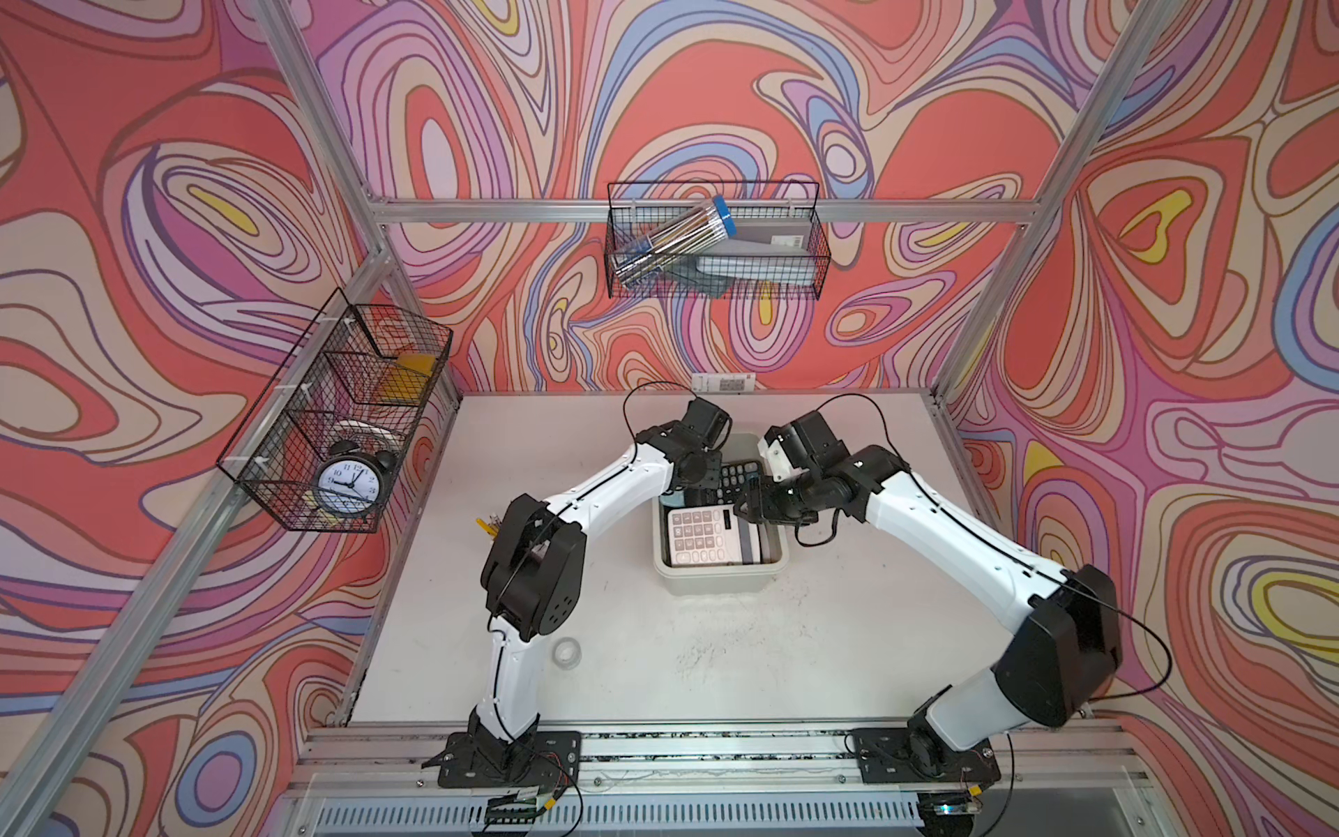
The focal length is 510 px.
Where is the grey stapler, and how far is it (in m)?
(771, 261), 0.898 m
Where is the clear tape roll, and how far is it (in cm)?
(565, 651), 84.9 cm
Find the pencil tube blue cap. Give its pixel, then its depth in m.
(711, 222), 0.791 m
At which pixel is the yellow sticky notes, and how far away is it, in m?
(406, 381), 0.799 m
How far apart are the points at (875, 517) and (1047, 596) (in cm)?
16.5
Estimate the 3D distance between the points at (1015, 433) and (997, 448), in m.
0.06
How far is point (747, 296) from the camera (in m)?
1.08
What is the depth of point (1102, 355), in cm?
79.3
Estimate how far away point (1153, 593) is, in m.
0.72
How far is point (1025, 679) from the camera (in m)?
0.45
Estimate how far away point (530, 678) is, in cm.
61.2
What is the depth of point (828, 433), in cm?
64.5
